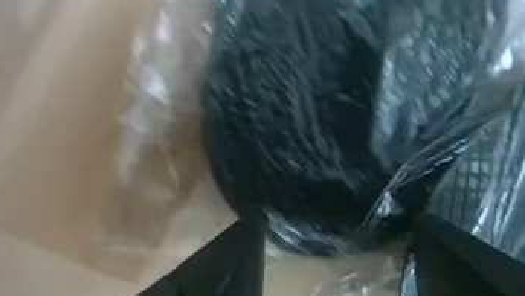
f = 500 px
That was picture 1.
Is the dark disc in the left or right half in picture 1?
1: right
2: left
1: right
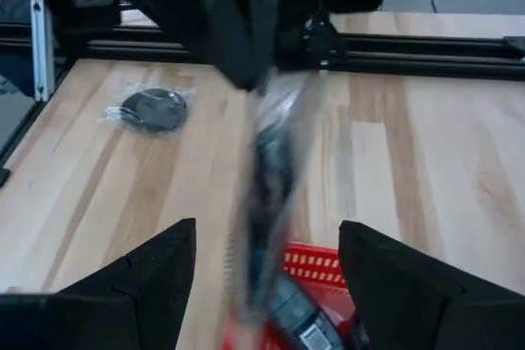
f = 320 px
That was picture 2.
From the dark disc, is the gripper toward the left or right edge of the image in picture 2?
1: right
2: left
1: right
